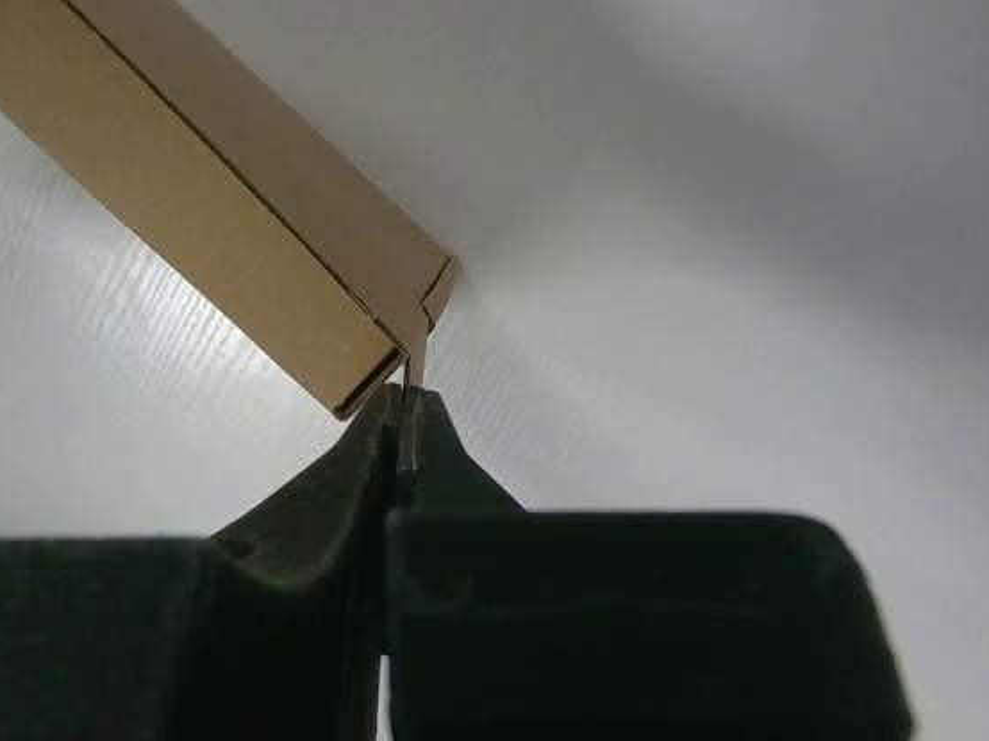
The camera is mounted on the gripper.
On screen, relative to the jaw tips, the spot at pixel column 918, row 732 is lower.
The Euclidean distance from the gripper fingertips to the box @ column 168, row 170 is 7.0 centimeters.
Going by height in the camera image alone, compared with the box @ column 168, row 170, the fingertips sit lower.
